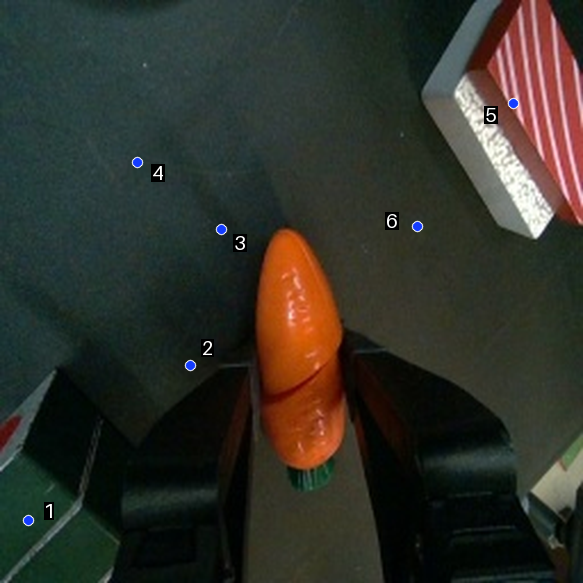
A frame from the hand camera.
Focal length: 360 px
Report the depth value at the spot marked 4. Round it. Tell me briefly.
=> Maybe 0.12m.
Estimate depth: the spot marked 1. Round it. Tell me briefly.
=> 0.11m, roughly.
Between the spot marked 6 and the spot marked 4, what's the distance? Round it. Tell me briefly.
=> Best guess: 0.12m.
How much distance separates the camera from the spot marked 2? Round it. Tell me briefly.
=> The camera is 0.15m from the spot marked 2.
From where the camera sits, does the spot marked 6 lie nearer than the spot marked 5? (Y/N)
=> N
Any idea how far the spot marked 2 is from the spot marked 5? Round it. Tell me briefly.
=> approx 0.14m
